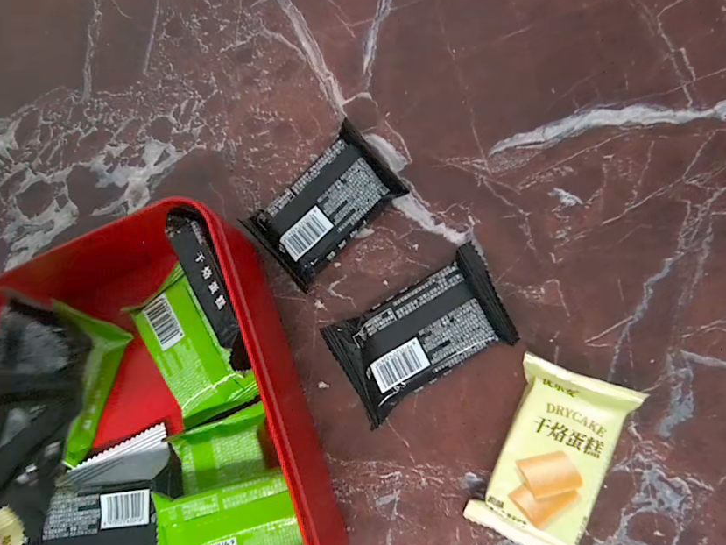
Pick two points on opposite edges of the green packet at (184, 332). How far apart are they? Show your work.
True span ≈ 7.0 cm
Edge pixels: (161, 287), (224, 409)
Apparent span = sqrt((224 - 161)^2 + (409 - 287)^2) = 137 px
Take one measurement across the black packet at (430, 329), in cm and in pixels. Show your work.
True span ≈ 8.2 cm
Edge pixels: (348, 378), (495, 291)
Apparent span = sqrt((495 - 348)^2 + (378 - 291)^2) = 171 px
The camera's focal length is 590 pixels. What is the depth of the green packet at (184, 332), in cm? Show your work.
Depth = focal length * true span / apparent span = 590 * 7.0 / 137 = 30.1 cm
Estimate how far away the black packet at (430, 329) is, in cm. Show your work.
Depth = focal length * true span / apparent span = 590 * 8.2 / 171 = 28.3 cm
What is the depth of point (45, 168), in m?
0.36
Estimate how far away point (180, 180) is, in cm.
34.6
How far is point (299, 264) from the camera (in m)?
0.31
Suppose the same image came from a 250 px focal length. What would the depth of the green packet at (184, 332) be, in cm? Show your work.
Depth = focal length * true span / apparent span = 250 * 7.0 / 137 = 12.8 cm
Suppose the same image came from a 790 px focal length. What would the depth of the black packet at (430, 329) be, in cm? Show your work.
Depth = focal length * true span / apparent span = 790 * 8.2 / 171 = 37.9 cm
